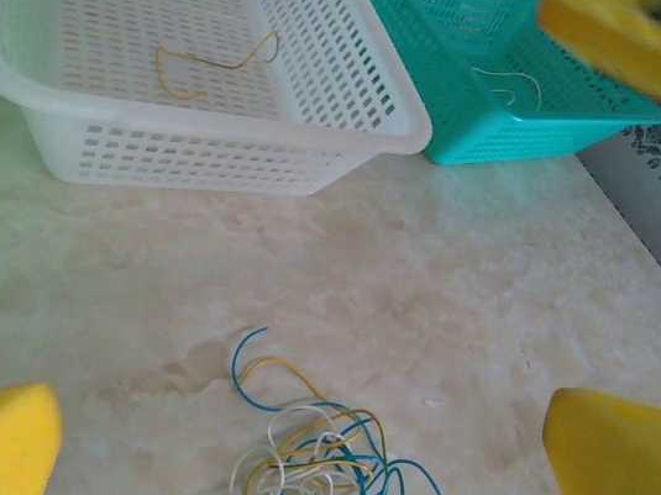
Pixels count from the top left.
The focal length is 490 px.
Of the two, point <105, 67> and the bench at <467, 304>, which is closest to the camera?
point <105, 67>

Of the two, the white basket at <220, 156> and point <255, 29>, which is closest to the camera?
the white basket at <220, 156>

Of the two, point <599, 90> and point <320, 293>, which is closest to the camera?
point <320, 293>

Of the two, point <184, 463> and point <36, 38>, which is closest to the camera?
point <184, 463>

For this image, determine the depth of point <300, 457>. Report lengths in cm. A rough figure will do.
approx. 27cm

